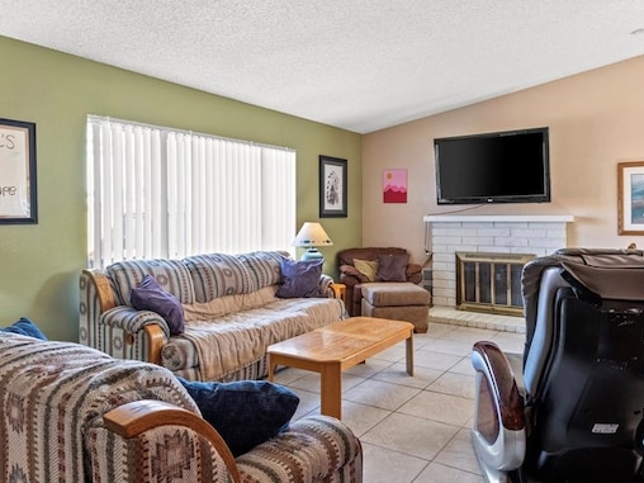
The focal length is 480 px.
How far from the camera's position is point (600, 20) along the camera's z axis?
3.96 metres

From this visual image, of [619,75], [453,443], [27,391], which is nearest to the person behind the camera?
[27,391]

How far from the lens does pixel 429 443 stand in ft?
8.70

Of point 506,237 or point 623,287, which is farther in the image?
point 506,237

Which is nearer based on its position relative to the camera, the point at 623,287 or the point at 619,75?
the point at 623,287

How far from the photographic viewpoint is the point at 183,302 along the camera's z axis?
12.4 ft

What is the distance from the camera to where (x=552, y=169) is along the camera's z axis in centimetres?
547

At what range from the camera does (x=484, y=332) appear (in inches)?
206

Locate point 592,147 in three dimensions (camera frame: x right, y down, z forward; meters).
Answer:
(2.96, -1.03, 5.24)

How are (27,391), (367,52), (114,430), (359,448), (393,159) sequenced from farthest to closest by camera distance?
(393,159) > (367,52) > (359,448) > (27,391) > (114,430)

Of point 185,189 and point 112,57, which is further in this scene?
point 185,189

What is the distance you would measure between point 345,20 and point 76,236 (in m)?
2.44

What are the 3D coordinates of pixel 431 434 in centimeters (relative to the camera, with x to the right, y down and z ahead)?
(63, 111, 276)

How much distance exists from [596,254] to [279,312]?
2.68 m

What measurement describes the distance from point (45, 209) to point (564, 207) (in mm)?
5099

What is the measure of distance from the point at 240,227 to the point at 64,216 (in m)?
1.73

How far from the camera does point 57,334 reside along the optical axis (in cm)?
337

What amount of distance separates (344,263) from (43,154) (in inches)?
147

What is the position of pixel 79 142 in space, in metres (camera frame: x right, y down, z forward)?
(-1.74, -0.71, 3.46)

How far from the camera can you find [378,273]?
5.99m

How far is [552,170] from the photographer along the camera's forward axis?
215 inches

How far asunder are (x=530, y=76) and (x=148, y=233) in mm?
4223

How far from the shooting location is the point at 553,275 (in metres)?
1.76
